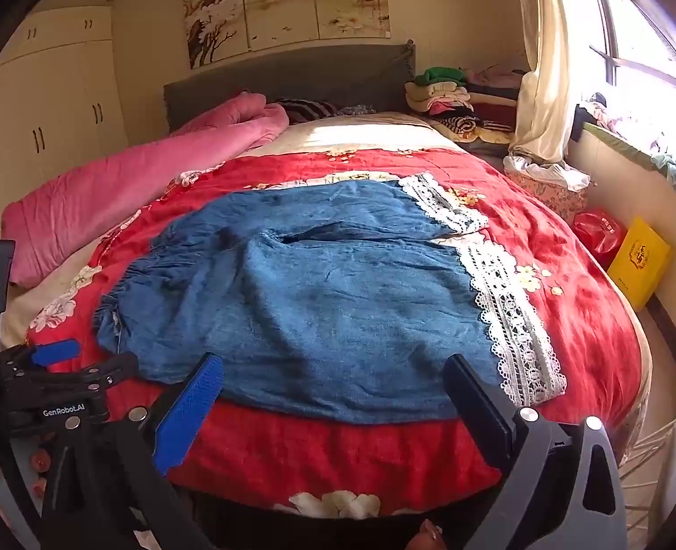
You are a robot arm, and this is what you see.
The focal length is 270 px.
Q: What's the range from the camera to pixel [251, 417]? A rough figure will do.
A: Maybe 18 centimetres.
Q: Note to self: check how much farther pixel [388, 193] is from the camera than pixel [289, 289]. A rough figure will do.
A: Roughly 18 centimetres farther from the camera.
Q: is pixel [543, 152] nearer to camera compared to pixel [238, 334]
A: no
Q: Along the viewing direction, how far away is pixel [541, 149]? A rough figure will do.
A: I'd say 113 centimetres.
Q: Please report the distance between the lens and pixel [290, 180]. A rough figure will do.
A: 56 centimetres or so.
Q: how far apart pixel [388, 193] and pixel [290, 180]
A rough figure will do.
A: 23 centimetres or so.
